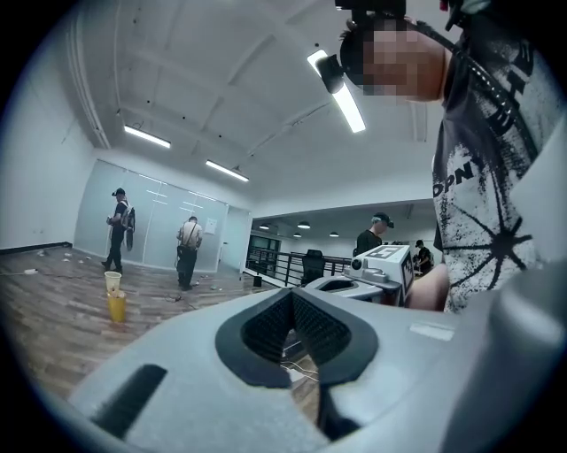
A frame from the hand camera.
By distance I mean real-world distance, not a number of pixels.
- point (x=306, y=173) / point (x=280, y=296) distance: 11.6 feet
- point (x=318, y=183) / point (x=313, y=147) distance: 2.8 feet
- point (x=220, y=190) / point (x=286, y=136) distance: 8.6 feet
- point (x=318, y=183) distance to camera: 10.0 feet
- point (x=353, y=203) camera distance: 8.1 feet
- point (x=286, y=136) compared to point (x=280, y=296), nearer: point (x=280, y=296)
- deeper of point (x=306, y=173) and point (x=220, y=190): point (x=220, y=190)
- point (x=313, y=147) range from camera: 8.9 feet
